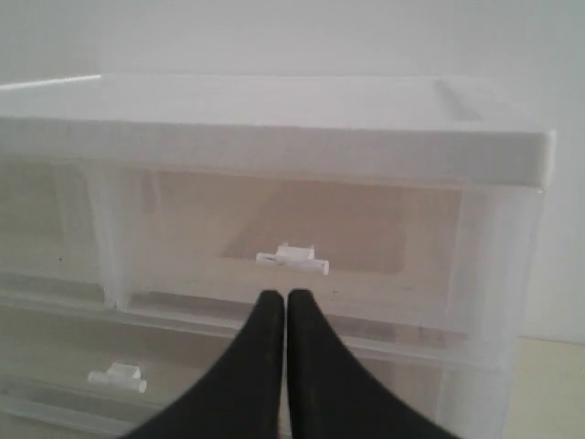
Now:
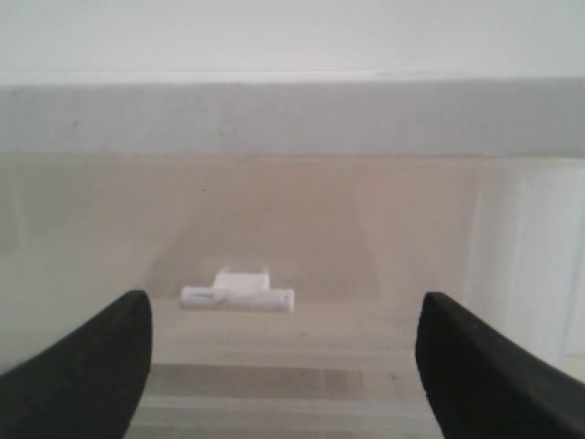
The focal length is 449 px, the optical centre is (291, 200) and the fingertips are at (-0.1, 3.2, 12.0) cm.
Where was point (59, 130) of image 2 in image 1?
[187, 151]
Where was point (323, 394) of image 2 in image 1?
[362, 335]
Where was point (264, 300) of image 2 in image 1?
[308, 265]
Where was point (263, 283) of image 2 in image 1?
[309, 255]
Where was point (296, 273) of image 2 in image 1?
[334, 250]
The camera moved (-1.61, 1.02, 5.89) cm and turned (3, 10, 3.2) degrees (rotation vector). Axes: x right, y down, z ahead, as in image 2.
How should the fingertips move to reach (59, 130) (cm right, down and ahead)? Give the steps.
Same point in image 1: (187, 151)
Lens distortion: small
Without the rotation = (187, 151) rotated by (-3, -10, -3.2) degrees = (99, 181)
Disparity in y = 181 - 130 = 51 px
Pixels from centre = 181 - 200 = -19 px
Depth = (focal length · move down - pixels from centre · move ahead) / disparity = (449 · 1.02 - (-19) · 5.89) / 51 = (457.98 - (-111.91)) / 51 = 569.89 / 51 = 11.2 cm
Right of the camera = (x - centre x) · depth / focal length = (59 - 291) · 11.2 / 449 = -5.8 cm
Down from the camera = (y - centre y) · depth / focal length = (130 - 200) · 11.2 / 449 = -1.7 cm
From the fingertips = (right, down, depth) - fingertips = (-5.8, -1.7, 11.2) - (-0.1, 3.2, 12.0) = (-5.7, -4.9, -0.8) cm
Between the fingers? no
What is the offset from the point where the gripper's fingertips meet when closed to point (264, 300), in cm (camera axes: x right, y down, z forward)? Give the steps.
Same point in image 1: (308, 265)
Lens distortion: small
Without the rotation = (308, 265) rotated by (-3, -10, -3.2) degrees = (233, 291)
Disparity in x = 233 - 264 = -31 px
Pixels from centre = 233 - 291 = -58 px
Depth = (focal length · move right - pixels from centre · move ahead) / disparity = (449 · (-1.61) - (-58) · 5.89) / (-31) = (-722.89 - (-341.62)) / (-31) = -381.27 / (-31) = 12.3 cm
Right of the camera = (x - centre x) · depth / focal length = (264 - 291) · 12.3 / 449 = -0.7 cm
Down from the camera = (y - centre y) · depth / focal length = (300 - 200) · 12.3 / 449 = 2.7 cm
From the fingertips = (right, down, depth) - fingertips = (-0.7, 2.7, 12.3) - (-0.1, 3.2, 12.0) = (-0.6, -0.5, 0.3) cm
Between the fingers? yes
